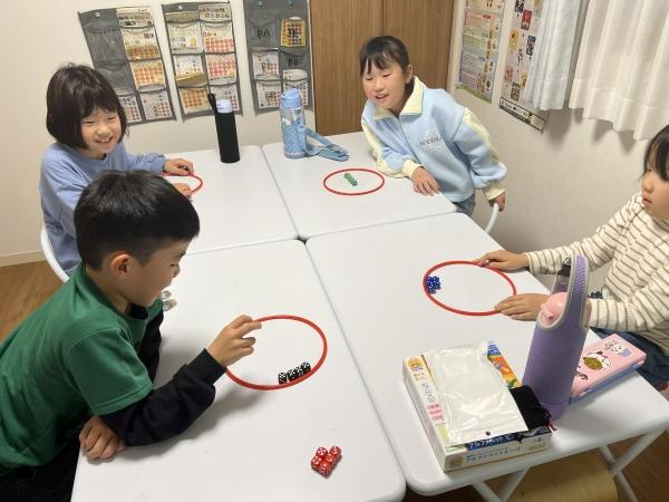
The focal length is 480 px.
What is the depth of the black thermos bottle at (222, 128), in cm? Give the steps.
Endpoints: (214, 94), (228, 163)
Actual span ≈ 27.5 cm
Span in pixels = sqrt((228 - 214)^2 + (163 - 94)^2) = 70 px
Distance from the camera = focal length * actual span / span in pixels = 480 * 27.5 / 70 = 188.6 cm
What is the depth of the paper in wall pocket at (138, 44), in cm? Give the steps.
Endpoints: (123, 43), (158, 44)
Actual span ≈ 15.7 cm
Span in pixels = sqrt((158 - 123)^2 + (44 - 43)^2) = 35 px
Distance from the camera = focal length * actual span / span in pixels = 480 * 15.7 / 35 = 215.3 cm
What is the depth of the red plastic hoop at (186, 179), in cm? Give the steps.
Endpoints: (167, 175), (198, 191)
Actual span ≈ 13.1 cm
Span in pixels = sqrt((198 - 167)^2 + (191 - 175)^2) = 35 px
Distance from the camera = focal length * actual span / span in pixels = 480 * 13.1 / 35 = 179.7 cm
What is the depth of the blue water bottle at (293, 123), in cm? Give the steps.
Endpoints: (289, 88), (296, 158)
Actual span ≈ 27.1 cm
Span in pixels = sqrt((296 - 289)^2 + (158 - 88)^2) = 70 px
Distance from the camera = focal length * actual span / span in pixels = 480 * 27.1 / 70 = 185.8 cm
